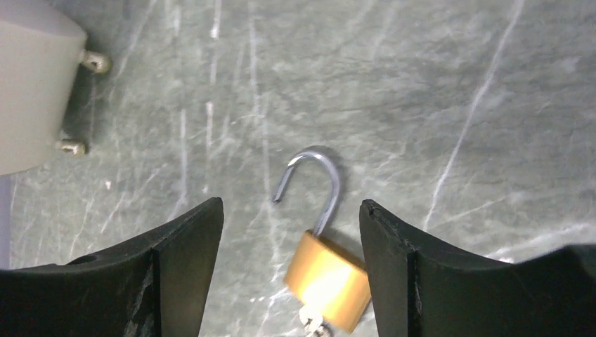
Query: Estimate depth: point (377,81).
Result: 0.224m
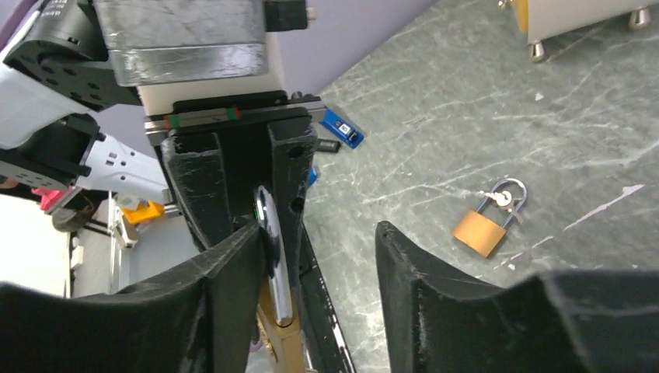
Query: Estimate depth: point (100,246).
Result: 2.495m
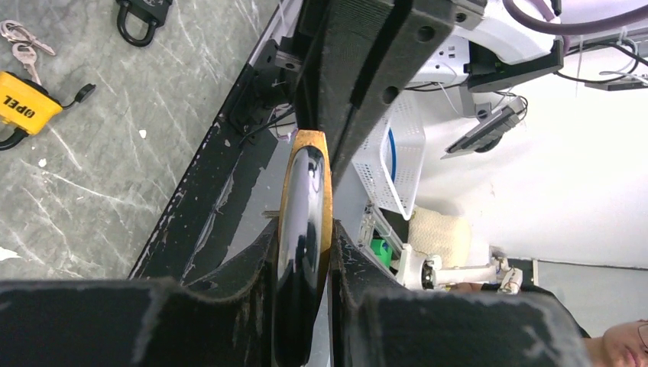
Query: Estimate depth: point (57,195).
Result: 0.326m
